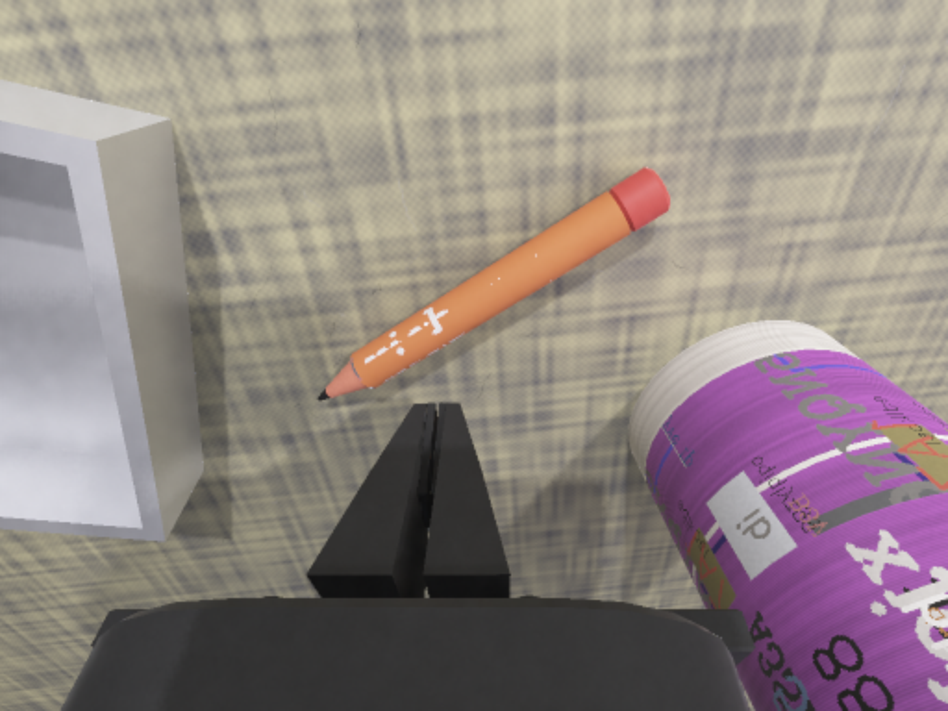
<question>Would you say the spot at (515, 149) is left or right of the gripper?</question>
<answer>Right</answer>
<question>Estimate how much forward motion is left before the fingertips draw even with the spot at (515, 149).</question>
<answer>Roughly 32 mm</answer>
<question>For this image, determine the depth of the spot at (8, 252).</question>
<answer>Roughly 104 mm</answer>
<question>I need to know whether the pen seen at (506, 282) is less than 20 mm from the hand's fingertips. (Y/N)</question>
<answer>N</answer>
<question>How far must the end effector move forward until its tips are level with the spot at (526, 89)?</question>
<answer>Roughly 34 mm</answer>
